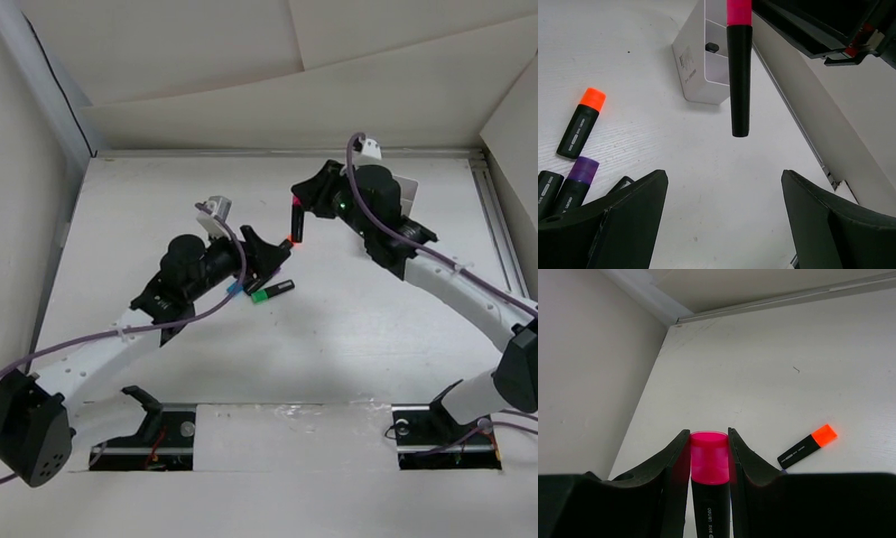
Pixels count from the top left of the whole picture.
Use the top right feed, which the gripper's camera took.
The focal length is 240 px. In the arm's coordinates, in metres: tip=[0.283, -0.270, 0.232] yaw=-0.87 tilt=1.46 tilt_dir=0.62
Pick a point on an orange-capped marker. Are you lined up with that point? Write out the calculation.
Orange-capped marker: at (581, 123)
Spot straight below the gripper: (621, 233)
Error right in the image ~ -0.086 m
Error up in the image ~ 0.125 m
Image right, in the arm's axes = (cos(yaw), sin(yaw)) = (cos(-0.87), sin(-0.87)) = (0.645, -0.764)
Image up, in the arm's axes = (-sin(yaw), cos(yaw)) = (0.764, 0.645)
Move = error right * image right + error up * image up = -0.086 * (0.645, -0.764) + 0.125 * (0.764, 0.645) = (0.040, 0.146) m
Target = tip + move = (0.283, -0.270) + (0.040, 0.146) = (0.323, -0.124) m
Length of the move = sqrt(0.040**2 + 0.146**2) = 0.151 m
Lined up (within 0.02 m)? 0.151 >= 0.02, so no
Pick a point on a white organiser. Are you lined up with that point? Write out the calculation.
White organiser: at (697, 69)
Spot straight below the gripper: (621, 233)
Error right in the image ~ 0.048 m
Error up in the image ~ 0.277 m
Image right, in the arm's axes = (cos(yaw), sin(yaw)) = (cos(-0.87), sin(-0.87)) = (0.645, -0.764)
Image up, in the arm's axes = (-sin(yaw), cos(yaw)) = (0.764, 0.645)
Move = error right * image right + error up * image up = 0.048 * (0.645, -0.764) + 0.277 * (0.764, 0.645) = (0.243, 0.142) m
Target = tip + move = (0.283, -0.270) + (0.243, 0.142) = (0.526, -0.128) m
Length of the move = sqrt(0.243**2 + 0.142**2) = 0.281 m
Lined up (within 0.02 m)? 0.281 >= 0.02, so no
